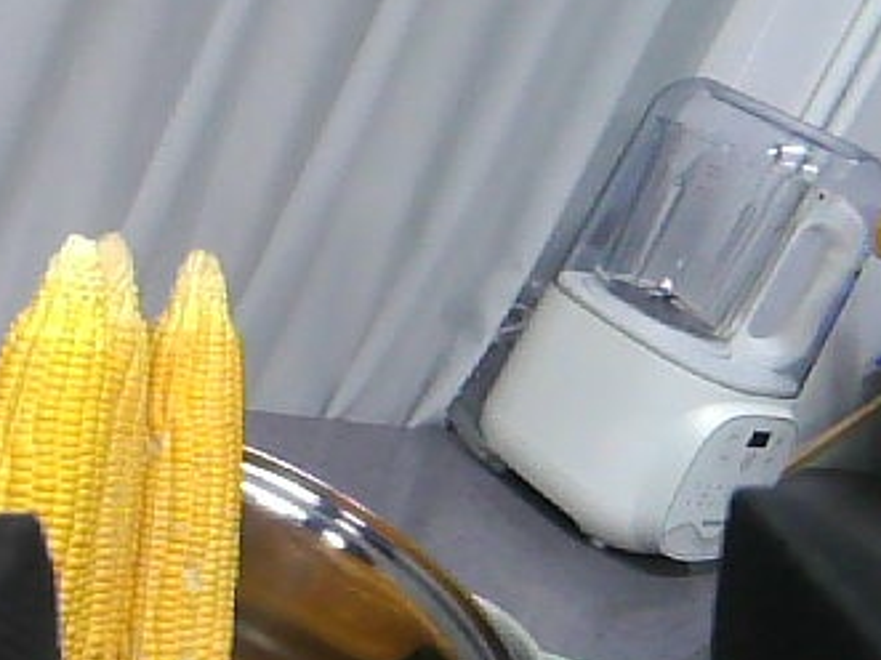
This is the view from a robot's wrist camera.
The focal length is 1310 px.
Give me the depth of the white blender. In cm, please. 99.9 cm
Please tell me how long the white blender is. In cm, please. 36.2 cm
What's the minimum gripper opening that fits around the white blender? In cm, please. 21.7 cm
